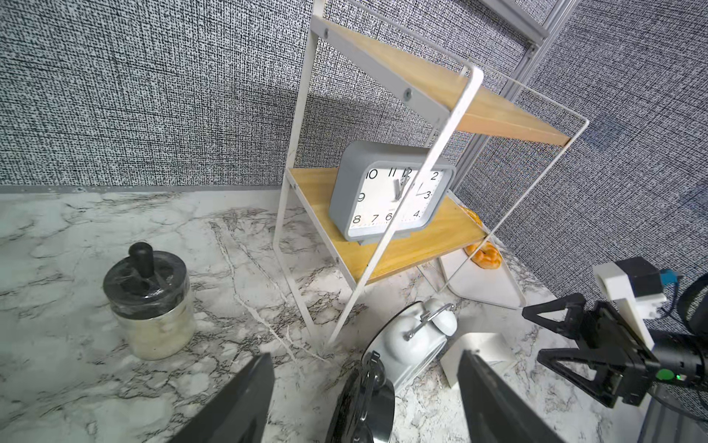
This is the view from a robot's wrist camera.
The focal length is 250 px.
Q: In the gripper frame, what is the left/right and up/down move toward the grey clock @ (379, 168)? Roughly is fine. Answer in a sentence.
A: Shift 18 mm to the right and 24 mm up.
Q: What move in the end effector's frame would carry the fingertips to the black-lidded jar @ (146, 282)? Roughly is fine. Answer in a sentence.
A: In the end effector's own frame, reaching the black-lidded jar @ (146, 282) takes a move of 199 mm to the left, 58 mm down and 119 mm forward.
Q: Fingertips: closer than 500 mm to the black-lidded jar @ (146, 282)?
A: yes
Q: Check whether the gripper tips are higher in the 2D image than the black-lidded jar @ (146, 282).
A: No.
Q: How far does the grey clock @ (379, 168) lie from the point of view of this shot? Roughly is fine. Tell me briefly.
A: Somewhere near 245 mm.
